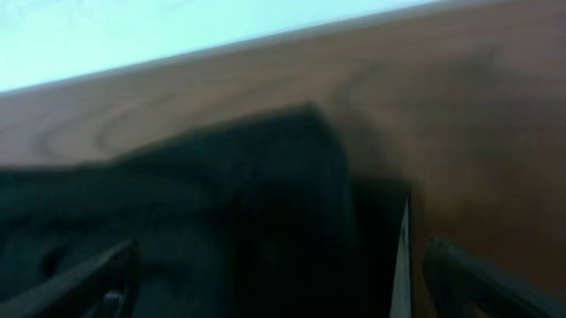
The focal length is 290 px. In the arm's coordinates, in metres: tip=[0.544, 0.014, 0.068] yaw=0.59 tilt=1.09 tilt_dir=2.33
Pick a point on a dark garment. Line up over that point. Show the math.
Dark garment: at (228, 199)
Spot straight below the gripper: (323, 301)
Error right in the image ≈ -0.061 m
Error up in the image ≈ 0.070 m
Image right, in the arm's axes = (cos(yaw), sin(yaw)) = (cos(0.59), sin(0.59)) = (0.831, 0.556)
Image up, in the arm's axes = (-sin(yaw), cos(yaw)) = (-0.556, 0.831)
Move = error right · image right + error up · image up = -0.061 · (0.831, 0.556) + 0.070 · (-0.556, 0.831) = (-0.090, 0.024) m
Target = tip + move = (0.544, 0.014) + (-0.090, 0.024) = (0.454, 0.038) m
Length of the move = √((-0.090)² + 0.024²) = 0.093 m
Lined up to begin with (within 0.02 m)? 0.093 ≥ 0.02, so no
